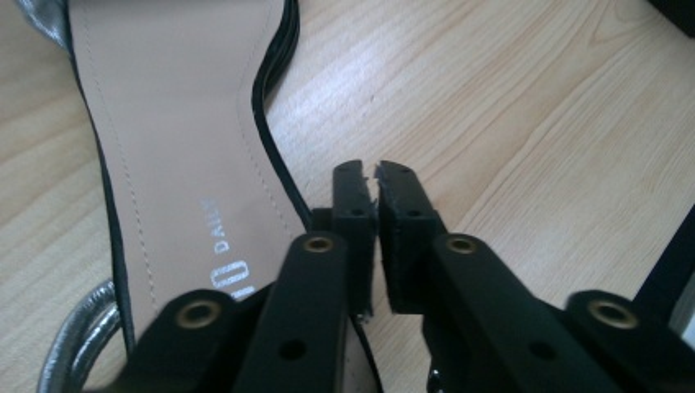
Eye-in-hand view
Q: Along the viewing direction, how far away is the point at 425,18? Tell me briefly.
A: Around 179 millimeters.
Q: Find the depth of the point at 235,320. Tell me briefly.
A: Around 61 millimeters.
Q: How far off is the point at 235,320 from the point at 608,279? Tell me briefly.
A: Estimated: 184 millimeters.
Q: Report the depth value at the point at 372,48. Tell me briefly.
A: Around 168 millimeters.
